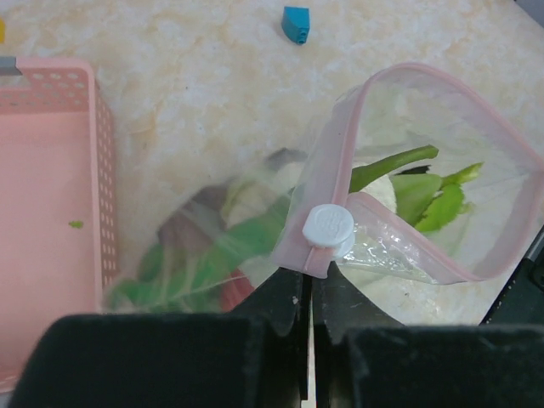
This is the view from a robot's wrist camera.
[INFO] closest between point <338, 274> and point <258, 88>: point <338, 274>
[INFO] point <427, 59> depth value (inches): 19.7
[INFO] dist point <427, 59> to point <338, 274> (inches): 19.6
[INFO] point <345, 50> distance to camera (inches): 19.3
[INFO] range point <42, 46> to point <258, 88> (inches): 10.0
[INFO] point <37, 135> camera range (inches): 16.9
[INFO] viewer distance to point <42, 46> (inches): 17.9
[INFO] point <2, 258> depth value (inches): 15.7
